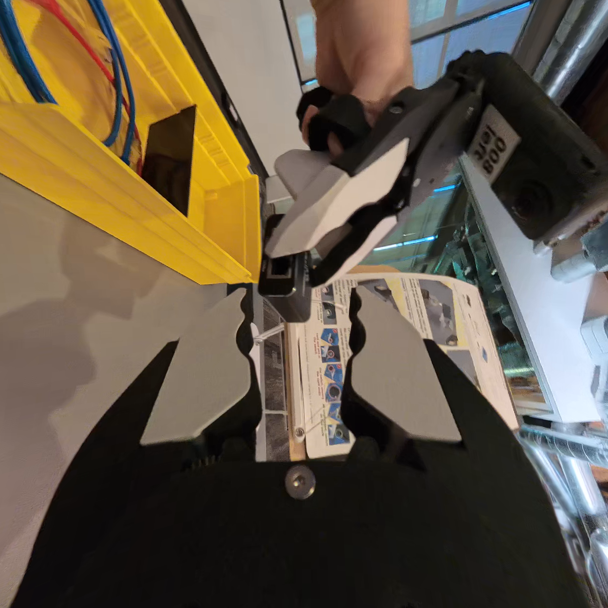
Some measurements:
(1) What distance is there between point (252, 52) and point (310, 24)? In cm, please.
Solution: Around 53.1 cm
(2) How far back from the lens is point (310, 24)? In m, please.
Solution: Around 2.150 m
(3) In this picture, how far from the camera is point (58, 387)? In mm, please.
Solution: Around 207 mm
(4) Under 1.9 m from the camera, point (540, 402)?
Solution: Nope
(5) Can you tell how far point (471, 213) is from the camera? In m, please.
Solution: Around 3.553 m
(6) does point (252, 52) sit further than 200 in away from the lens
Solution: Nope
